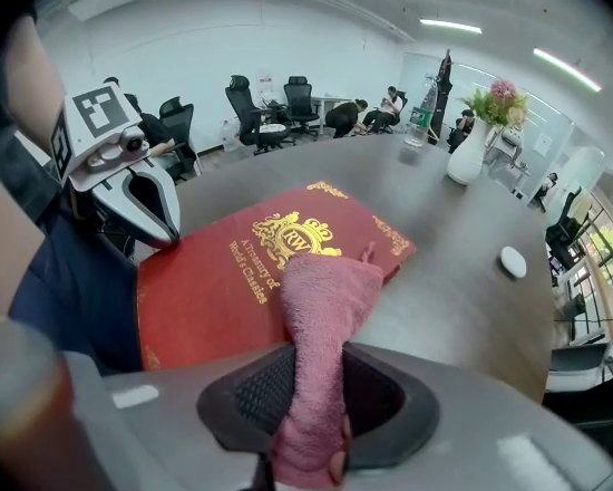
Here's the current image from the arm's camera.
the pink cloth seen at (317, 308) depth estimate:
99 millimeters
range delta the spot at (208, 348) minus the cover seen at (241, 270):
-49 millimeters
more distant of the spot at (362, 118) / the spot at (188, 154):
the spot at (362, 118)
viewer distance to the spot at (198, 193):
333 millimeters
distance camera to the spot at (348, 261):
117 millimeters
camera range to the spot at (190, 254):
163 millimeters
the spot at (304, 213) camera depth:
199 millimeters
